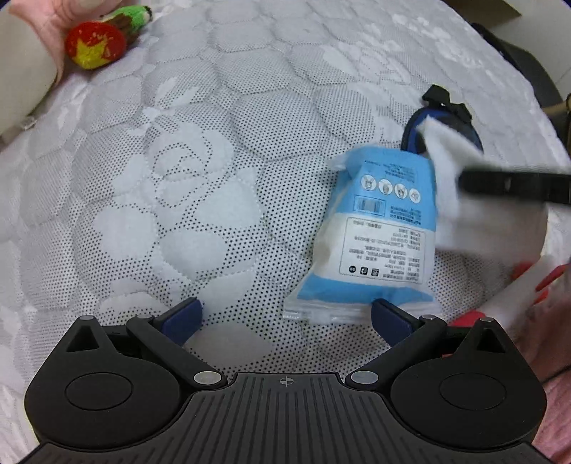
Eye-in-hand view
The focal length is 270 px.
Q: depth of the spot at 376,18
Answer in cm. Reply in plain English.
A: From the viewpoint of this photo, the spot at 376,18 is 27.9 cm away.
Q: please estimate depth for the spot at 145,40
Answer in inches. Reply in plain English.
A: In this image, the depth of the spot at 145,40 is roughly 8.5 in.
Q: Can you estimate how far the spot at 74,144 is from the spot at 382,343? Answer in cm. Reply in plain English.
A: The distance from the spot at 382,343 to the spot at 74,144 is 28.8 cm.
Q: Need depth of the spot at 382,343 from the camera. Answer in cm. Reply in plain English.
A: The z-distance from the camera to the spot at 382,343 is 15.7 cm.
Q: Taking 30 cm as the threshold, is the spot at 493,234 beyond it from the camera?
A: No
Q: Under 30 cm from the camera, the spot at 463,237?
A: Yes
